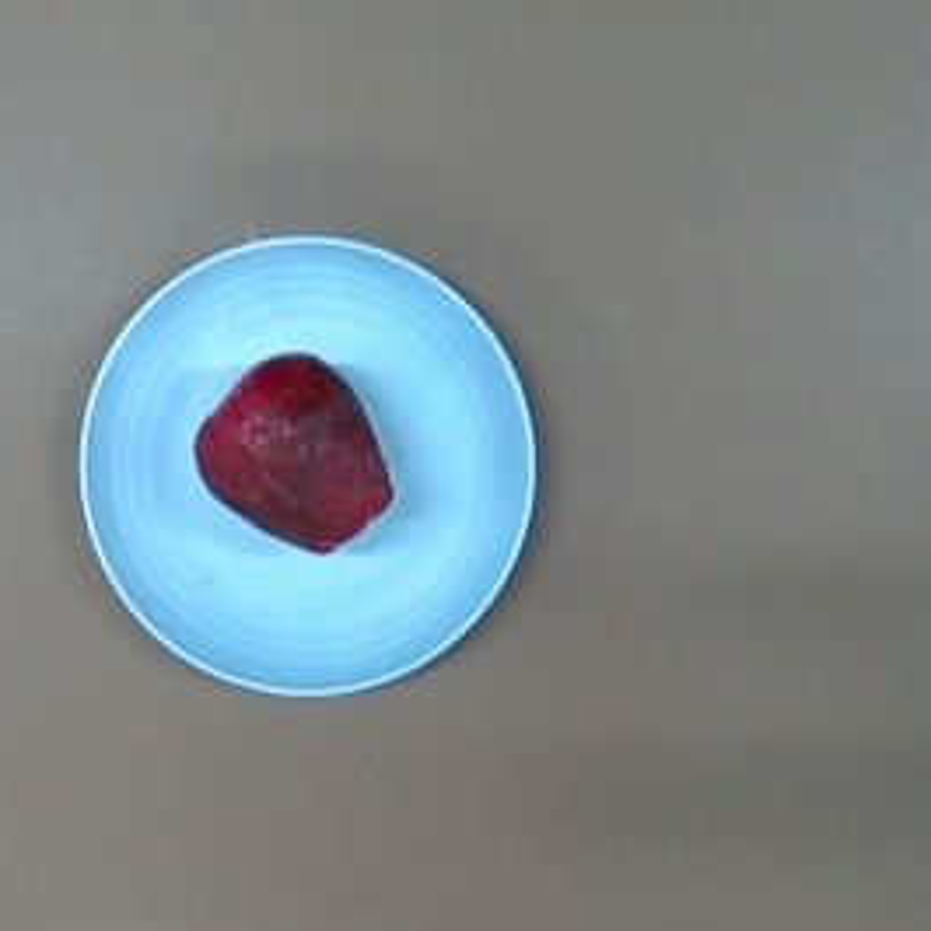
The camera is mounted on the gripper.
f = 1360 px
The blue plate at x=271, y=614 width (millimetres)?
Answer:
Probably around 198 millimetres.
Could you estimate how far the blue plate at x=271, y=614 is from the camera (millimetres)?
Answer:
618 millimetres.
